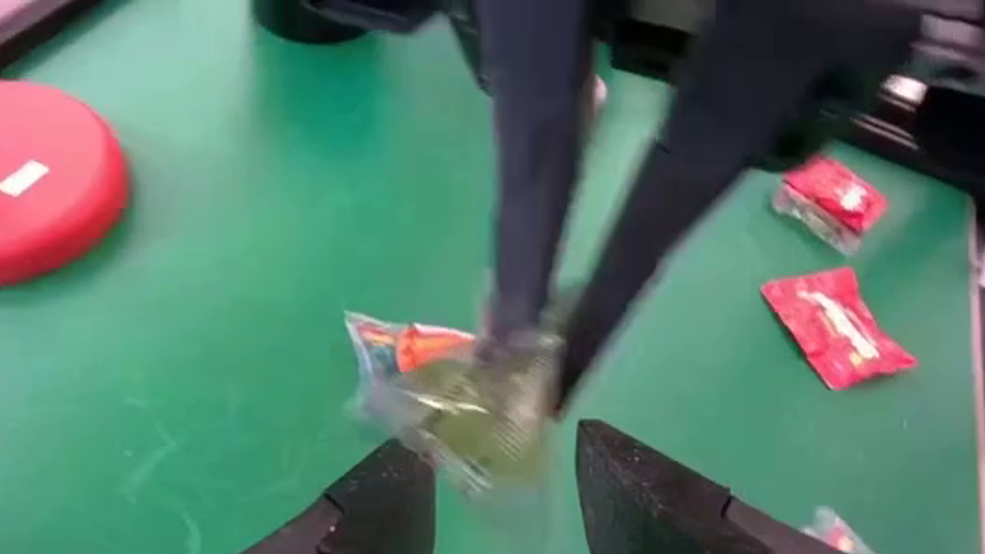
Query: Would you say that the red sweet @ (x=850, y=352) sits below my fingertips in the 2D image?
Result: Nope.
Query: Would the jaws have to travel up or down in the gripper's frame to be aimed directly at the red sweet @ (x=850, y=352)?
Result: Down.
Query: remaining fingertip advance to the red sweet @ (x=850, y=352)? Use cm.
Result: 27.5 centimeters.
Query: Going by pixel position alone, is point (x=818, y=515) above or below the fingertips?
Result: Below.
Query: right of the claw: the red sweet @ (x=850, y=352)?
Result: Yep.
